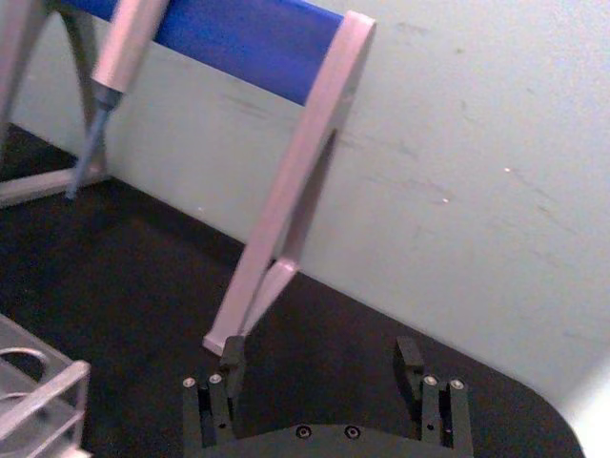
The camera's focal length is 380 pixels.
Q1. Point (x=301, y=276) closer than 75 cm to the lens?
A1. yes

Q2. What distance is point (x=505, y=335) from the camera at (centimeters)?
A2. 41.0 cm

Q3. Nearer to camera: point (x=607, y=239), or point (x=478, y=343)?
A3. point (x=607, y=239)

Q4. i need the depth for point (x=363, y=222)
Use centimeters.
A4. 41.9 cm

